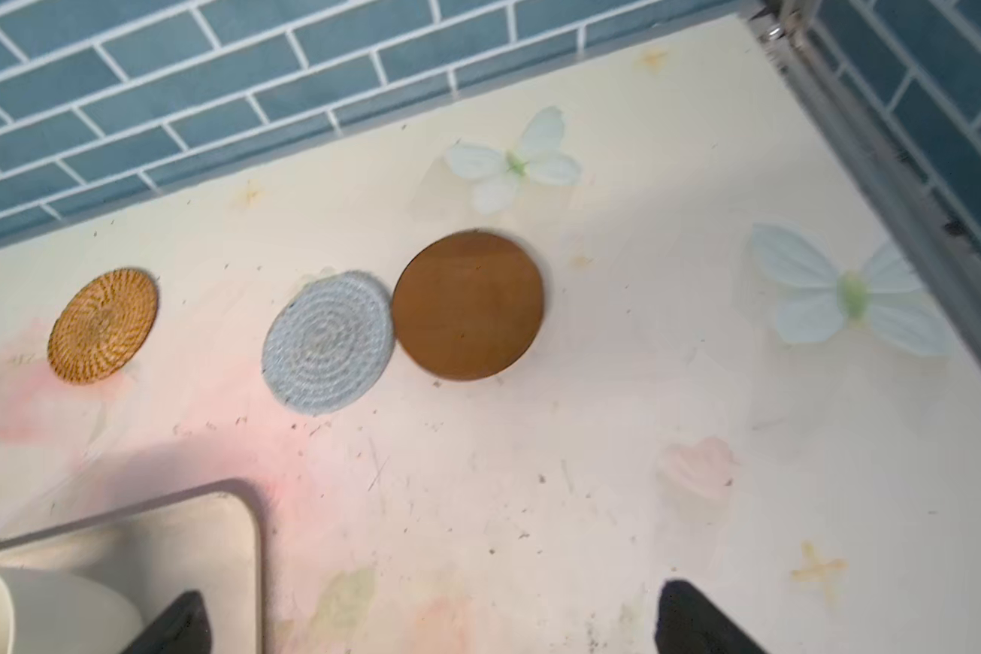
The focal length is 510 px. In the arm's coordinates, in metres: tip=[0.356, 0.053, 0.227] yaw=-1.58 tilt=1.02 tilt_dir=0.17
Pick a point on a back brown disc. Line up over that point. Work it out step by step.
Back brown disc: pixel (467, 305)
Going straight down, the gripper lands at: (533, 625)
Gap right in the picture ≈ -0.024 m
Gap up in the picture ≈ 0.186 m
Picture right, in the arm's axes = (cos(yaw), sin(yaw)) = (cos(-1.58), sin(-1.58)) = (-0.009, -1.000)
Picture up, in the arm's axes = (-sin(yaw), cos(yaw)) = (1.000, -0.009)
Move = gap right · picture right + gap up · picture up = -0.024 · (-0.009, -1.000) + 0.186 · (1.000, -0.009) = (0.186, 0.022) m
Target = tip + move = (0.356, 0.053) + (0.186, 0.022) = (0.542, 0.075) m
Length of the move = √(0.186² + 0.022²) = 0.187 m
Lined up before moving (within 0.02 m)? 0.187 ≥ 0.02, so no
